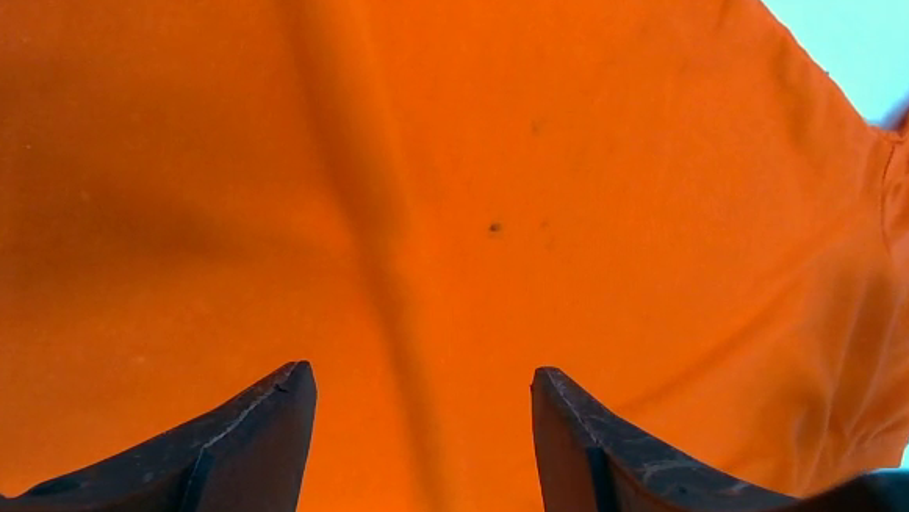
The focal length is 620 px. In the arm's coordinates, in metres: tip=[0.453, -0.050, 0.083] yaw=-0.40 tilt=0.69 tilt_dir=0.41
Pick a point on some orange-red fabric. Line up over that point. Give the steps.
Orange-red fabric: pixel (434, 165)
Spot straight below the gripper: (330, 296)
Offset right in the image ≈ 0.037 m
Offset up in the image ≈ 0.039 m
Image right, in the arm's axes = (cos(yaw), sin(yaw)) = (cos(-0.40), sin(-0.40)) = (0.921, -0.389)
Image up, in the arm's axes = (-sin(yaw), cos(yaw)) = (0.389, 0.921)
Move = offset right * image right + offset up * image up = 0.037 * (0.921, -0.389) + 0.039 * (0.389, 0.921) = (0.049, 0.022) m
Goal = tip + move = (0.453, -0.050) + (0.049, 0.022) = (0.502, -0.028) m
Distance to move = sqrt(0.049^2 + 0.022^2) = 0.054 m
Already lined up (within 0.02 m)? 0.054 >= 0.02, so no
